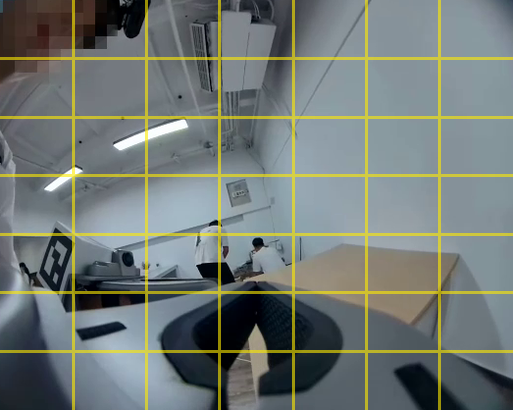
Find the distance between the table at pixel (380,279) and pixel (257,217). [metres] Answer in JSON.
{"estimate_m": 2.82}
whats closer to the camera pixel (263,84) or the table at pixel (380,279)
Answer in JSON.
{"estimate": "table at pixel (380,279)"}
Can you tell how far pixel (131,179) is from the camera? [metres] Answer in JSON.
{"estimate_m": 3.02}
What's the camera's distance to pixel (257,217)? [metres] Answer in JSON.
{"estimate_m": 3.30}
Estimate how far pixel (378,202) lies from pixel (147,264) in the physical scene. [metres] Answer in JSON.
{"estimate_m": 3.92}
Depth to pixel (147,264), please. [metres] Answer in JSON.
{"estimate_m": 2.67}
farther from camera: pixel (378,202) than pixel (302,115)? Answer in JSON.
{"estimate": false}
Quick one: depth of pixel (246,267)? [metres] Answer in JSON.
{"estimate_m": 2.92}
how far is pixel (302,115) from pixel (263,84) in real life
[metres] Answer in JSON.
{"estimate_m": 0.94}
